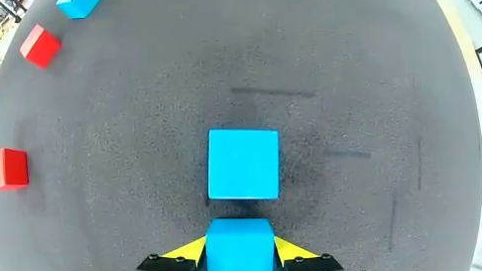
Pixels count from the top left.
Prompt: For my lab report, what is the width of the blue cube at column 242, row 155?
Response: 1.2 in

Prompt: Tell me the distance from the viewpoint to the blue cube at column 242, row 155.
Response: 3.5 in

